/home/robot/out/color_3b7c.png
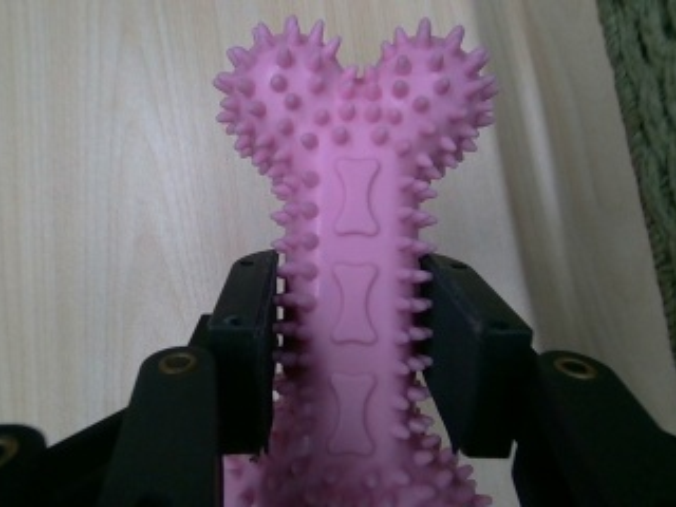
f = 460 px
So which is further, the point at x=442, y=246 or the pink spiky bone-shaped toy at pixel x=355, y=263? the point at x=442, y=246
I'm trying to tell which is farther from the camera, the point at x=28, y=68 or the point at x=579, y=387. the point at x=28, y=68
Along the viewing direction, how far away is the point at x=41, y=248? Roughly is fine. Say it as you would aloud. seventeen centimetres
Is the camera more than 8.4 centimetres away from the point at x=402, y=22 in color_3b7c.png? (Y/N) Y
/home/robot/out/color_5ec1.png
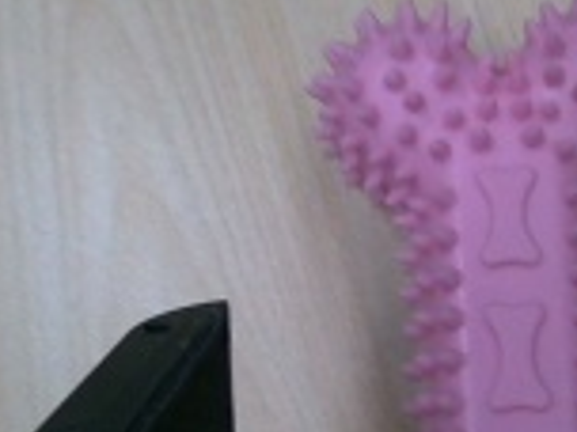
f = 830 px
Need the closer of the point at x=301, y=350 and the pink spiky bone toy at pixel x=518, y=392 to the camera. the pink spiky bone toy at pixel x=518, y=392
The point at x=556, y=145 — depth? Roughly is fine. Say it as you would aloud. twelve centimetres
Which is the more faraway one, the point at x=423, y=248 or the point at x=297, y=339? the point at x=297, y=339
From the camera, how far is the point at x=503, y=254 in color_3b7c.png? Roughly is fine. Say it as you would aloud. sixteen centimetres
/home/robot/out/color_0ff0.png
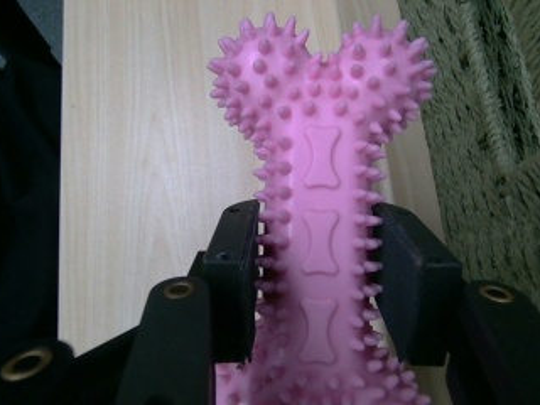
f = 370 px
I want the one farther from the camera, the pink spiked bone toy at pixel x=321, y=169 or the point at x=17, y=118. the point at x=17, y=118
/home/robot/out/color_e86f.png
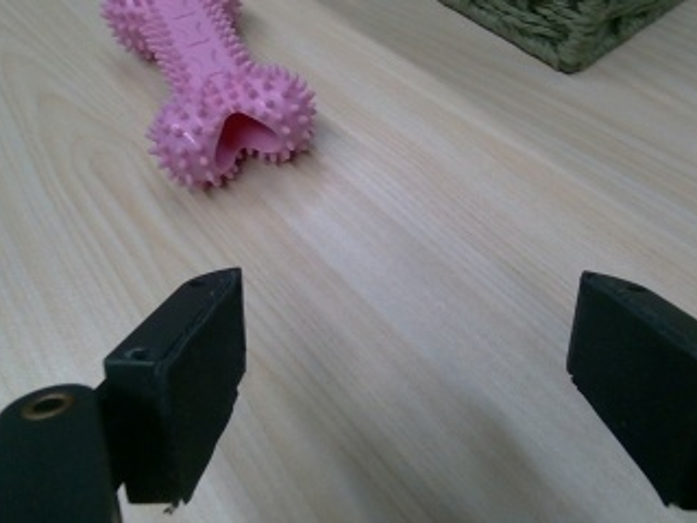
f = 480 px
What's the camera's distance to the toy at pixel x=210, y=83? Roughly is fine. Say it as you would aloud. sixteen centimetres
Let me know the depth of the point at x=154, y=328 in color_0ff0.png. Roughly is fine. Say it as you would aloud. six centimetres
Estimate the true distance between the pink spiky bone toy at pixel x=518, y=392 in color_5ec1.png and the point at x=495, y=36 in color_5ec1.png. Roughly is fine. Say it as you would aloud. eight centimetres
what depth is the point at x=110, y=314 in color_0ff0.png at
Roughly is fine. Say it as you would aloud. twenty-three centimetres
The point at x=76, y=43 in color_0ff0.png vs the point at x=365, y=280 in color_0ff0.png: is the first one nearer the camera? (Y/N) N
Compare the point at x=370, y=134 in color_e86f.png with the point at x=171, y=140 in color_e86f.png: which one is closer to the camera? the point at x=171, y=140 in color_e86f.png
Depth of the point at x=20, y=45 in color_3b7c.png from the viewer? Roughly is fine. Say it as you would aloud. eighteen centimetres
